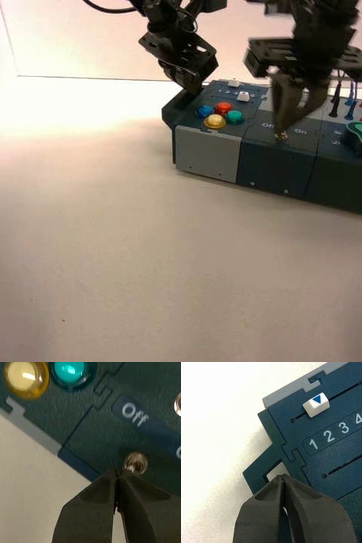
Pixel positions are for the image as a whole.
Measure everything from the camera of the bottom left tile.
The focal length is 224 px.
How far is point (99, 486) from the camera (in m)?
0.105
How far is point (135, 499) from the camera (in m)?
0.093
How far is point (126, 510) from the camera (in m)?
0.115
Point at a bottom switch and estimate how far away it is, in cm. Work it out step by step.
Pixel: (136, 463)
Opposite edges: (125, 457), (146, 468)
Span in the image = √((146 - 125)² + (468 - 457)²) = 24 px
True span ≈ 1.7 cm
Depth = focal length × true span / span in the image = 224 × 1.7 / 24 = 15.9 cm
